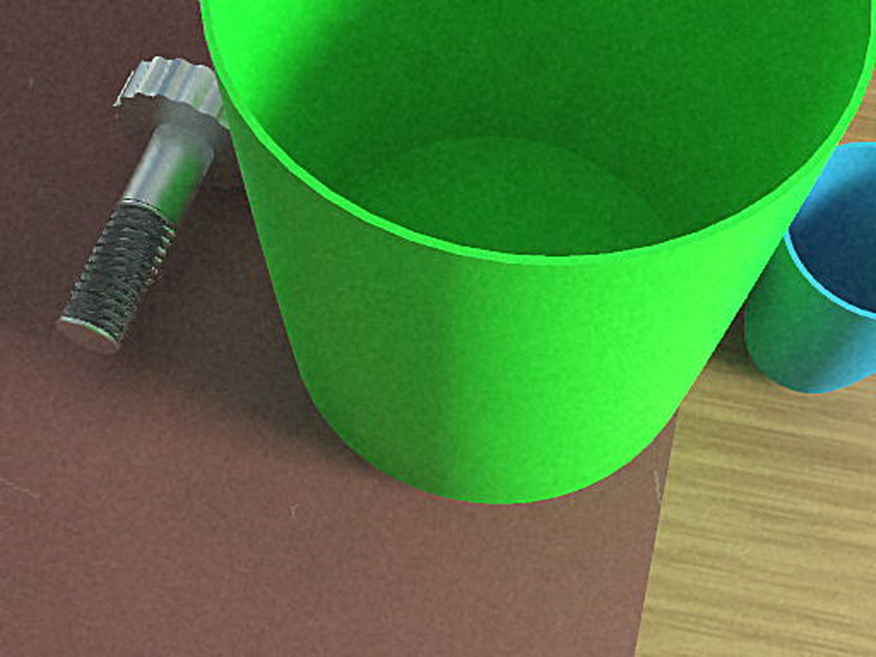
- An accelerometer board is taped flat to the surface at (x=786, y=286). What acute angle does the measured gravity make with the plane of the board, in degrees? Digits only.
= 2
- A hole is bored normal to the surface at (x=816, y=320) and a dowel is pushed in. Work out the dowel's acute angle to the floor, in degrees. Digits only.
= 2
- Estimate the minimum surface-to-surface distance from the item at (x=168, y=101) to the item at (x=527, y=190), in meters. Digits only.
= 0.018
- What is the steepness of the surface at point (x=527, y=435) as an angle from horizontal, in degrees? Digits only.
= 89
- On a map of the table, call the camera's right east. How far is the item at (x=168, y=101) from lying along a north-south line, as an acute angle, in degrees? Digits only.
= 16
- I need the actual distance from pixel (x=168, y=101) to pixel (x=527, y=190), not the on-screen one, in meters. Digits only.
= 0.118
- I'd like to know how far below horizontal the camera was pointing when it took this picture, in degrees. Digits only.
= 65
